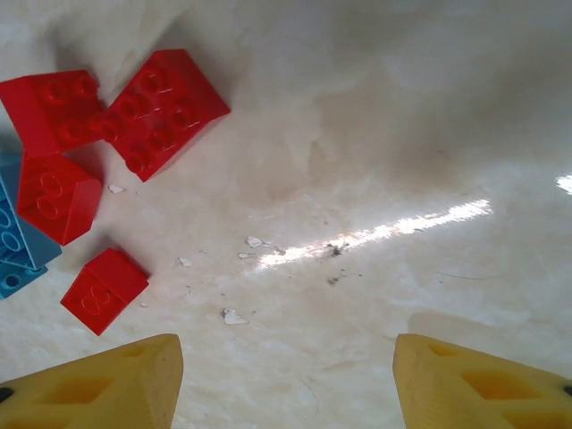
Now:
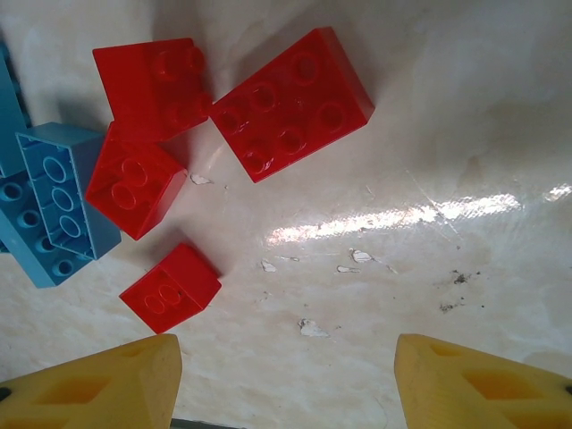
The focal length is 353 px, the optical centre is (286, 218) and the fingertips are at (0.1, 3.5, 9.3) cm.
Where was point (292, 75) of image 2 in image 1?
[143, 89]
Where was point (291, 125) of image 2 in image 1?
[155, 129]
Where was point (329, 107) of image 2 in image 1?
[176, 111]
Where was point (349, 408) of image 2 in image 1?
[284, 394]
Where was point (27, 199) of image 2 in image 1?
out of view
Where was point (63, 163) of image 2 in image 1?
out of view
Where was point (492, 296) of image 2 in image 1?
[364, 264]
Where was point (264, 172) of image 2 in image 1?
[145, 171]
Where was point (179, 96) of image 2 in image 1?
[71, 116]
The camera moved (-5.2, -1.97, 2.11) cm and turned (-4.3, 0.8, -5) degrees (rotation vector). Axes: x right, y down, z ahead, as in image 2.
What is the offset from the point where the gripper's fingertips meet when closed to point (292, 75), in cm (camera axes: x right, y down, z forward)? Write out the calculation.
Same point in image 1: (143, 89)
Lens distortion: small
Without the rotation = (143, 89) rotated by (4.3, -0.8, 5) degrees = (146, 44)
Parallax in x = 146 - 292 = -146 px
Pixels from centre = 146 - 286 = -140 px
Depth = (focal length * move right - pixels from centre * move ahead) / parallax = (353 * (-5.2) - (-140) * 2.11) / (-146) = (-1835.6 - (-295.4)) / (-146) = -1540.2 / (-146) = 10.5 cm
Right of the camera = (x - centre x) * depth / focal length = (292 - 286) * 10.5 / 353 = 0.2 cm
Down from the camera = (y - centre y) * depth / focal length = (75 - 218) * 10.5 / 353 = -4.3 cm
From the fingertips = (right, down, depth) - fingertips = (0.2, -4.3, 10.5) - (0.1, 3.5, 9.3) = (0.1, -7.8, 1.2) cm
Would closing now pinch that exact spot? no
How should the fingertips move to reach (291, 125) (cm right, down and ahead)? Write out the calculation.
Same point in image 1: (155, 129)
Lens distortion: small
Without the rotation = (155, 129) rotated by (4.3, -0.8, 5) degrees = (156, 88)
Parallax in x = 156 - 291 = -135 px
Pixels from centre = 156 - 286 = -130 px
Depth = (focal length * move right - pixels from centre * move ahead) / parallax = (353 * (-5.2) - (-130) * 2.11) / (-135) = (-1835.6 - (-274.3)) / (-135) = -1561.3 / (-135) = 11.6 cm
Right of the camera = (x - centre x) * depth / focal length = (291 - 286) * 11.6 / 353 = 0.2 cm
Down from the camera = (y - centre y) * depth / focal length = (125 - 218) * 11.6 / 353 = -3.1 cm
From the fingertips = (right, down, depth) - fingertips = (0.2, -3.1, 11.6) - (0.1, 3.5, 9.3) = (0.1, -6.6, 2.3) cm
Would closing now pinch that exact spot? no
